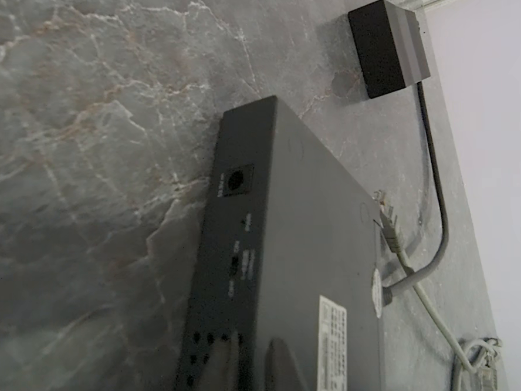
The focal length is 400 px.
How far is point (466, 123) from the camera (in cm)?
70.9
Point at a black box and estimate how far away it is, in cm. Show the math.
Location: (385, 26)
Endpoints: (378, 1), (400, 88)
Apparent span = sqrt((400 - 378)^2 + (88 - 1)^2) = 90 px
Real span ≈ 6.4 cm
Distance from the camera = focal length * real span / apparent span = 400 * 6.4 / 90 = 28.4 cm
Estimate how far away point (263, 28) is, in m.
0.194
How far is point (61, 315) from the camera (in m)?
0.088
